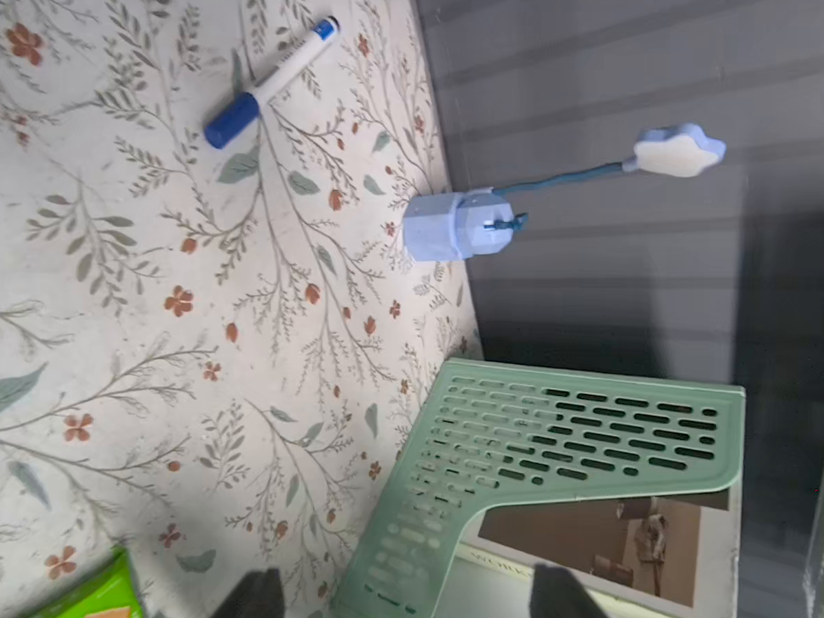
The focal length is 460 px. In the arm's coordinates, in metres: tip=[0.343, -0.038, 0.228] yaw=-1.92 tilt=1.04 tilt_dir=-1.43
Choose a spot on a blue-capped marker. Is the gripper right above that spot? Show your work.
Blue-capped marker: pixel (238, 115)
Spot straight below the gripper: (16, 435)
Offset right in the picture ≈ 0.108 m
Offset up in the picture ≈ 0.162 m
Picture right, in the arm's axes = (cos(yaw), sin(yaw)) = (cos(-1.92), sin(-1.92)) = (-0.342, -0.940)
Picture up, in the arm's axes = (-sin(yaw), cos(yaw)) = (0.940, -0.342)
Move = offset right * picture right + offset up * picture up = 0.108 * (-0.342, -0.940) + 0.162 * (0.940, -0.342) = (0.115, -0.157) m
New position = tip + move = (0.343, -0.038) + (0.115, -0.157) = (0.458, -0.195) m
Distance to move = sqrt(0.115^2 + (-0.157)^2) = 0.195 m
Lined up (within 0.02 m)? 0.195 >= 0.02, so no
